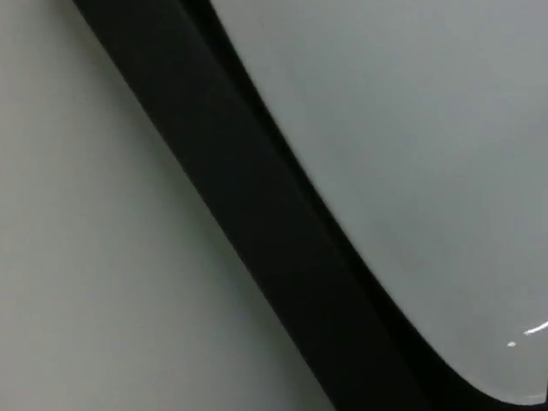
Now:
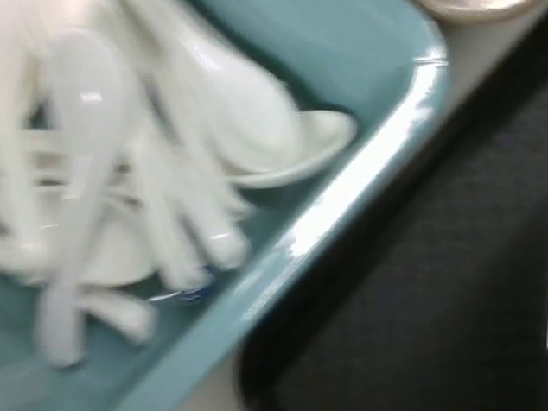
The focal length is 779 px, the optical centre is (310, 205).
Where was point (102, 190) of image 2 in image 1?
out of view
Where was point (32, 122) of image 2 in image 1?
out of view
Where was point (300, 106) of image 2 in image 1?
out of view
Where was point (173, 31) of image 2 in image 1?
out of view
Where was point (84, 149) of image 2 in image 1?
out of view
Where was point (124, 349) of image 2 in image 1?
out of view
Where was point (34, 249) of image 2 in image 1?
out of view
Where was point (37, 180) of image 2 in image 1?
out of view
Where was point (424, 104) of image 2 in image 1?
out of view
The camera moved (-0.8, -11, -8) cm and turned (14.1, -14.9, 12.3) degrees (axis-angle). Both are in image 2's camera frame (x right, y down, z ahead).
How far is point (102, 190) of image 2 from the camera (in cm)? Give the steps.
In image 1: out of view, so can't triangulate
Depth ≈ 34.1 cm
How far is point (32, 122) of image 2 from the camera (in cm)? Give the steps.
In image 1: out of view, so can't triangulate
Depth ≈ 36.2 cm
